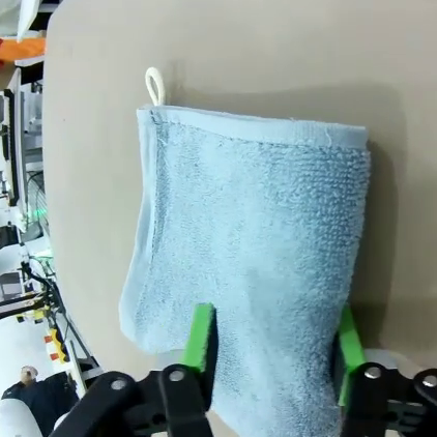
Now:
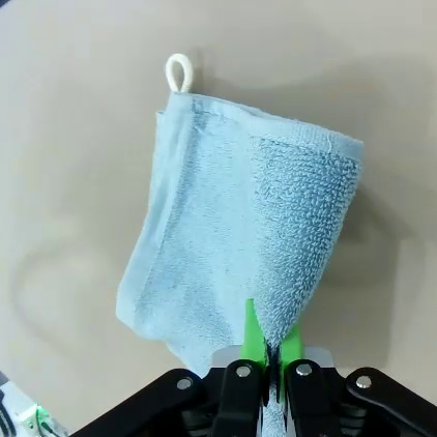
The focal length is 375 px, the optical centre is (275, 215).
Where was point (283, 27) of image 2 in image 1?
out of view
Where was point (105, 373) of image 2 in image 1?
out of view
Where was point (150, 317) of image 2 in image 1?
moved
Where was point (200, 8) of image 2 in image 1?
out of view
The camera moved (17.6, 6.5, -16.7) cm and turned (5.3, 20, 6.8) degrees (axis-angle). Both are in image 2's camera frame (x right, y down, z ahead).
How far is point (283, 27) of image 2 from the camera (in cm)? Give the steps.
In image 1: out of view, so can't triangulate
Depth ≈ 20.5 cm
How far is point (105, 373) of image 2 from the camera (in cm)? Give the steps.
In image 1: out of view, so can't triangulate
Depth ≈ 33.9 cm
